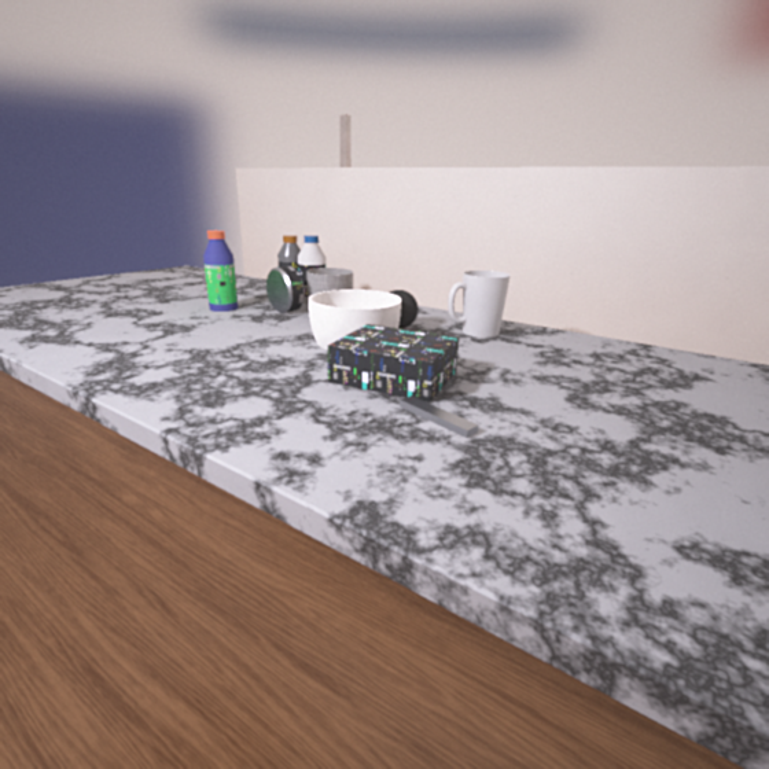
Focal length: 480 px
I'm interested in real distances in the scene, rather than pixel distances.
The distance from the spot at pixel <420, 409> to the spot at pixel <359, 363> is 0.10m.
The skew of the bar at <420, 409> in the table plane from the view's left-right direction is 48°.
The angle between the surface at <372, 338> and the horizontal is 0°.
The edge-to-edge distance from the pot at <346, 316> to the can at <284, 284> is 0.12m.
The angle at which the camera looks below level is 22°.
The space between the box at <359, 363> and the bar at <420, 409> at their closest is 0.01m.
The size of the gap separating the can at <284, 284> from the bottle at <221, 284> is 0.06m.
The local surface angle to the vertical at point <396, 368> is 0°.
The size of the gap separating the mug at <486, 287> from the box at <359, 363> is 0.16m.
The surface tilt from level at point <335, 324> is 85°.
